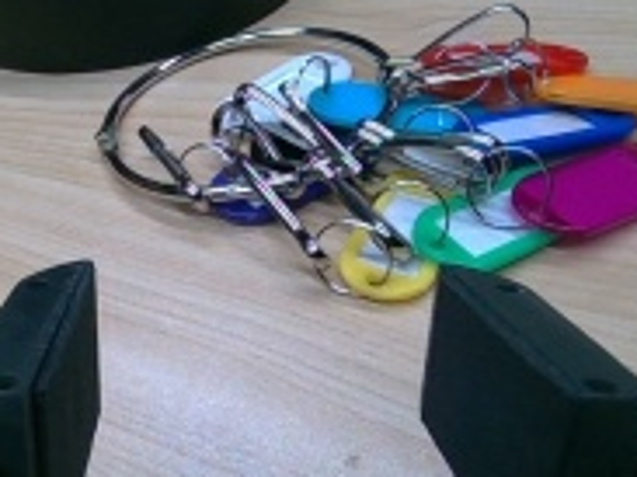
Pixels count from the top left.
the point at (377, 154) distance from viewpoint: 8in
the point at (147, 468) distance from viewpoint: 6in
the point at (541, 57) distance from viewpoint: 9in
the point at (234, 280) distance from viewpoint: 7in
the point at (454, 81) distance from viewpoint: 8in
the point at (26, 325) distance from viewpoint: 3in
